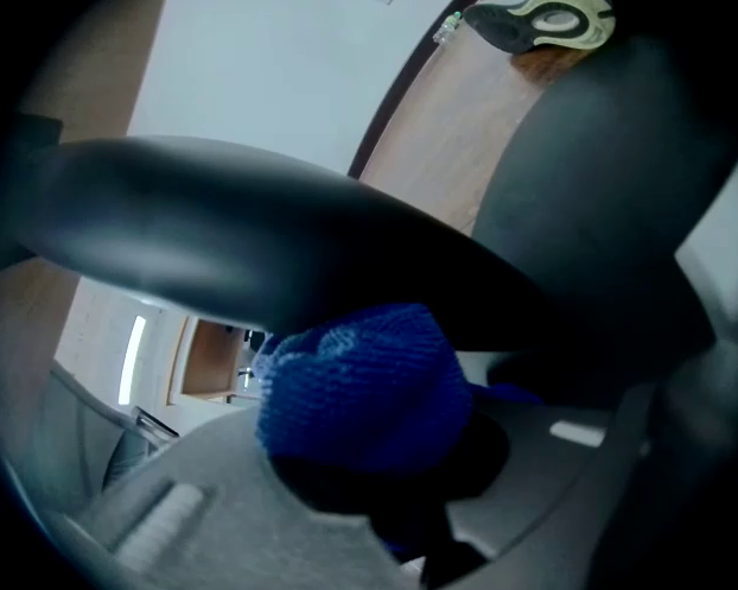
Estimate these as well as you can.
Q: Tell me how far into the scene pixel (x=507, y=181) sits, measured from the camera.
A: 16.1 cm.
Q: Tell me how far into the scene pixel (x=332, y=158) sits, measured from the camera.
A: 100.0 cm.
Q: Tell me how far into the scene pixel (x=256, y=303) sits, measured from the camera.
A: 4.8 cm.
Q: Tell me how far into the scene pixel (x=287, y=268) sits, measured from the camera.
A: 4.7 cm.
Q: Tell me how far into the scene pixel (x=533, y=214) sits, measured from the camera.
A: 13.1 cm.
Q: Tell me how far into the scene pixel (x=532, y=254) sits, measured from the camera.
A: 13.0 cm.
